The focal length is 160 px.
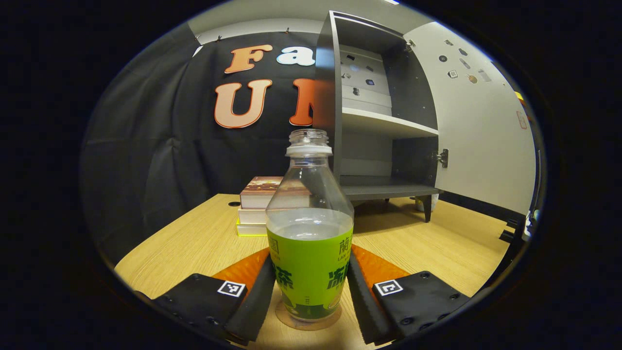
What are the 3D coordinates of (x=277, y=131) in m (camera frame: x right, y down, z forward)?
(-0.153, -0.236, 0.690)

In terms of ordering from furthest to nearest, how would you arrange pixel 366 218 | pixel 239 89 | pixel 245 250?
pixel 239 89 → pixel 366 218 → pixel 245 250

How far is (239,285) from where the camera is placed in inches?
2.56

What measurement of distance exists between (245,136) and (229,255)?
23.75 inches

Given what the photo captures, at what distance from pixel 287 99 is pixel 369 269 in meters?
0.780

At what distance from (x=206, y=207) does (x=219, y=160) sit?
0.310 metres

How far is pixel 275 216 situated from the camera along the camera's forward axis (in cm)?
9.8

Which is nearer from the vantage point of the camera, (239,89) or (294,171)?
(294,171)

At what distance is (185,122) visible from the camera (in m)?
0.602

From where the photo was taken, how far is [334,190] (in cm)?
10.5

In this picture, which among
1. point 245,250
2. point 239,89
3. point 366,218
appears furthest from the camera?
point 239,89

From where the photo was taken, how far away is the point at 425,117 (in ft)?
1.308

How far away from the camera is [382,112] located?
59.0cm

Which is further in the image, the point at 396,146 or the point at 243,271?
the point at 396,146

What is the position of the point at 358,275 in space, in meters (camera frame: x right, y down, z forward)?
(0.034, 0.079, 0.084)

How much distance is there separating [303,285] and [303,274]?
0.014m

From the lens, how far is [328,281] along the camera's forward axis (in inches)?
3.50

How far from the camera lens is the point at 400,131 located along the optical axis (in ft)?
1.314

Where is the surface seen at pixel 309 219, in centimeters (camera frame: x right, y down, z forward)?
(-0.1, 3.1, 9.2)

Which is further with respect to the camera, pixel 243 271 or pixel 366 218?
pixel 366 218

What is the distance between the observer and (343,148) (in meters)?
0.572

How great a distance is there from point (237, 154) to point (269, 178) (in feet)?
0.925

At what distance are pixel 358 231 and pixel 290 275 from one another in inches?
14.32
